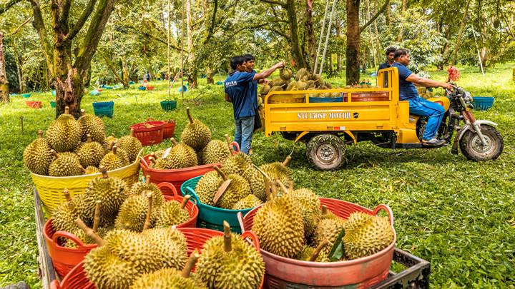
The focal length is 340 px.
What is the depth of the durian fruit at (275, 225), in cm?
172.6
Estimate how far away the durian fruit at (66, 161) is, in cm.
293.6
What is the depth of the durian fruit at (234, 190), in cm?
239.8
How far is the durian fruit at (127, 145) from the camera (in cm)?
351.2
